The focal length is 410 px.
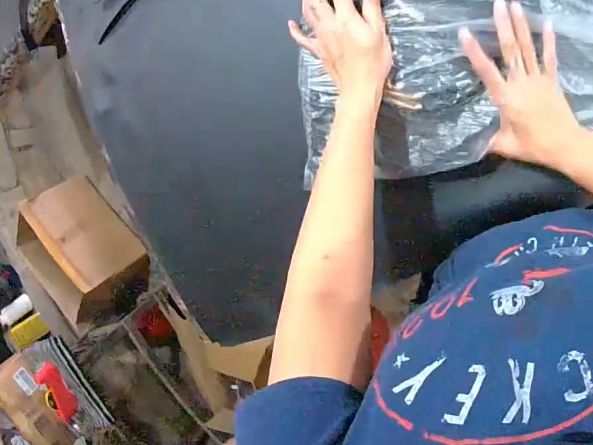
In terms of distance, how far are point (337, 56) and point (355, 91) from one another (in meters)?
0.046

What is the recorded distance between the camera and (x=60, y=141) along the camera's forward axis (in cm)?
152.8

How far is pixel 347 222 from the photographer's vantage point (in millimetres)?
372

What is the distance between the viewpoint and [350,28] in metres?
0.374

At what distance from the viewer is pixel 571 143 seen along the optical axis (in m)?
0.312

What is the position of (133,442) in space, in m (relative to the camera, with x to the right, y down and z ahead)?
(-0.625, 0.758, 1.200)

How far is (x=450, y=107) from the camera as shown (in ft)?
1.276

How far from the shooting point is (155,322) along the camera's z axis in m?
1.547

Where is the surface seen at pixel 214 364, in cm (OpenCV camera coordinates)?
(-34.7, 54.6, 151.8)

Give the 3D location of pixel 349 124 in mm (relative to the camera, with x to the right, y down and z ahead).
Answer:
(49, -93, 378)

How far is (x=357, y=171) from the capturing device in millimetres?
382

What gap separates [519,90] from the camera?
1.103 ft

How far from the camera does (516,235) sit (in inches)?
13.47
